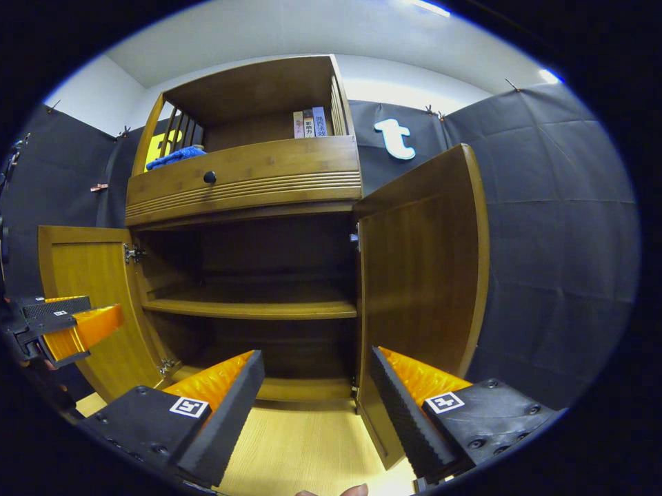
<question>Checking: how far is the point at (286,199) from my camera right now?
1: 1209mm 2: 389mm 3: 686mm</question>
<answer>2</answer>
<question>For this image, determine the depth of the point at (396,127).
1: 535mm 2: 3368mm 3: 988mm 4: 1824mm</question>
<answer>3</answer>
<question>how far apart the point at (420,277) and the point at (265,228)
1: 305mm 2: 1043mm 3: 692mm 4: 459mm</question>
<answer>3</answer>
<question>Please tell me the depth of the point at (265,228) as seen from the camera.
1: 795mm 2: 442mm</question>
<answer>1</answer>
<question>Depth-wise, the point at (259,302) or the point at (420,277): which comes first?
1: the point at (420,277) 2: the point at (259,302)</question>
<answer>1</answer>
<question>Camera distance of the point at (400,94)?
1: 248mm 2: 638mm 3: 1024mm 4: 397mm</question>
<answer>3</answer>
